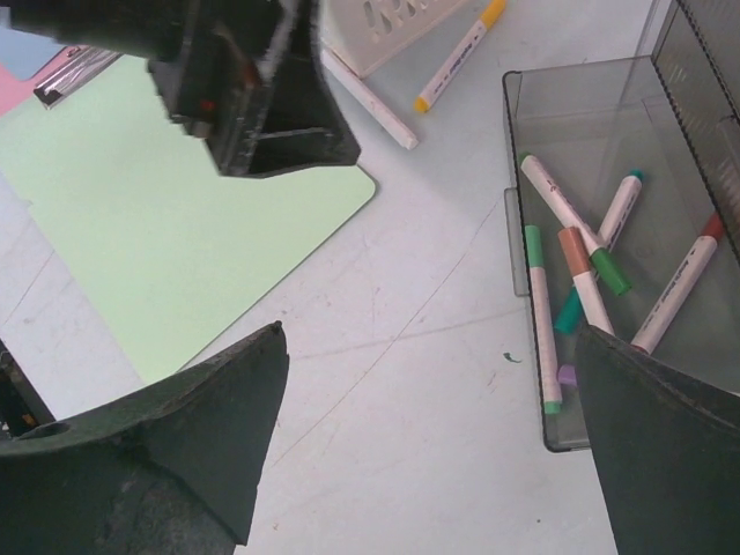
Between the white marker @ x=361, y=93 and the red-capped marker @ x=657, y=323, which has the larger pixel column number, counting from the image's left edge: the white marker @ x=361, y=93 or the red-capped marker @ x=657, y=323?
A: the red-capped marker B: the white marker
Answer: A: the red-capped marker
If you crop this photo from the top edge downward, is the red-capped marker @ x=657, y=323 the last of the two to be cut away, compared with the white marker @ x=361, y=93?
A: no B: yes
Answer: B: yes
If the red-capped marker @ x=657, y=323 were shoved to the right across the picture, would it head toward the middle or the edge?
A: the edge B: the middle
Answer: A: the edge
